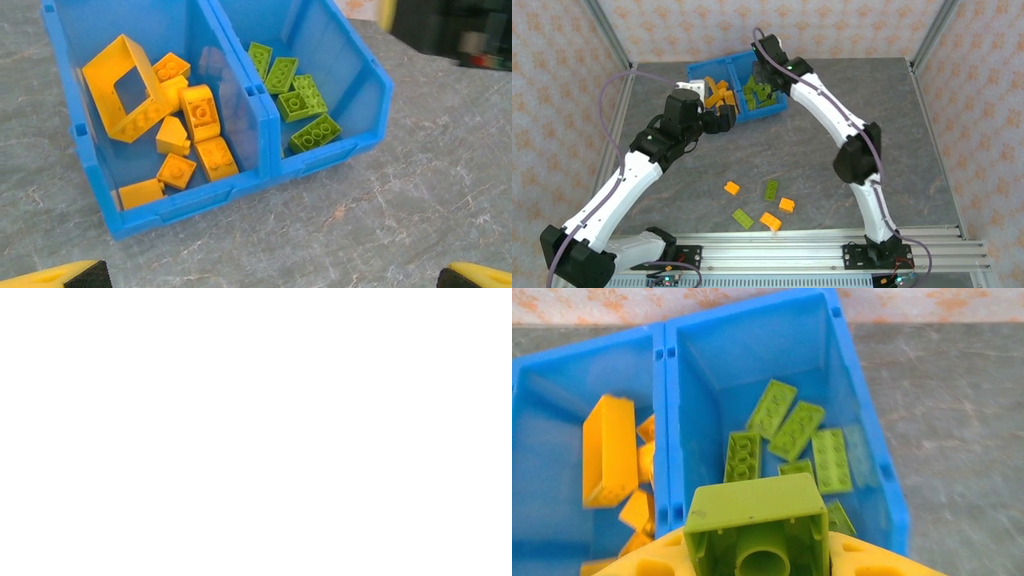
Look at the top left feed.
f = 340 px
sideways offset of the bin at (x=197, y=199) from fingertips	7 cm to the left
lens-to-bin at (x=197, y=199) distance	31 cm
